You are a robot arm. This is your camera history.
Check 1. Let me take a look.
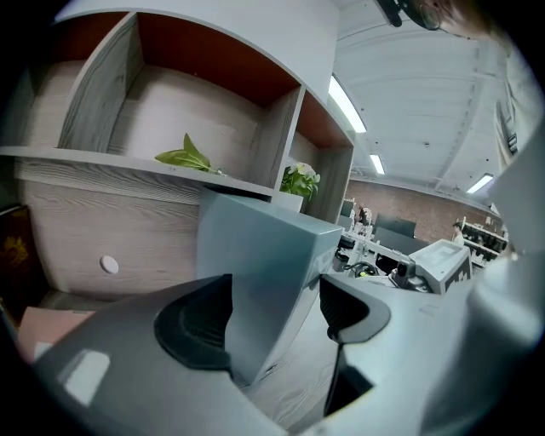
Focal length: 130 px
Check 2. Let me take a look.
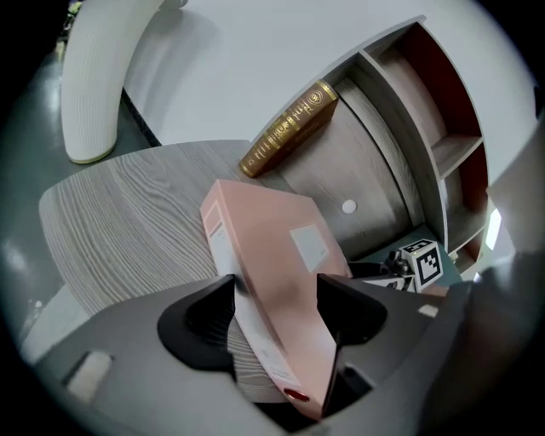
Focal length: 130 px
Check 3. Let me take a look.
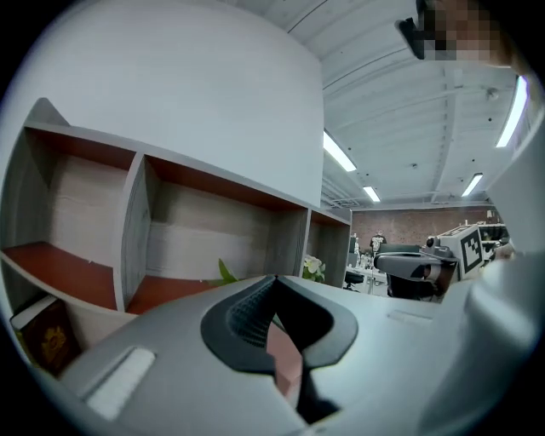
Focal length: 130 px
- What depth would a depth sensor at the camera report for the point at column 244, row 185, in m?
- 0.195 meters.
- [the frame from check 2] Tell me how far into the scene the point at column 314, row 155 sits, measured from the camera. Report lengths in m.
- The depth is 0.345 meters.
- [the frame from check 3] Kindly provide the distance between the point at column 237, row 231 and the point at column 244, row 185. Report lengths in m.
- My estimate is 0.158 meters.
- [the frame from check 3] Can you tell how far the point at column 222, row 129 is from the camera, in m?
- About 0.296 meters from the camera.
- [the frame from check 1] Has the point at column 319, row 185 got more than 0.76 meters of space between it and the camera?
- no
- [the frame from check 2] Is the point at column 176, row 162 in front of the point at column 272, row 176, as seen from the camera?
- yes
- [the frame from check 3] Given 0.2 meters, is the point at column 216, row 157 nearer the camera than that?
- no
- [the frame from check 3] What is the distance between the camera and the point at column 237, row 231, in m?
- Roughly 0.318 meters from the viewpoint.
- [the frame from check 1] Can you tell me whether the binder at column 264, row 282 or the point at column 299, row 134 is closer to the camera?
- The nearer one is the binder at column 264, row 282.
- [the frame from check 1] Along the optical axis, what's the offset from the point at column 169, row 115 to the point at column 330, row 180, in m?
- Something like 0.220 meters.
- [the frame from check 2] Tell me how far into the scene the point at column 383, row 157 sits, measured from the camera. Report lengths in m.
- Around 0.281 meters.
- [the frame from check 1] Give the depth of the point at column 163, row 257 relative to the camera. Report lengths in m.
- Its depth is about 0.231 meters.
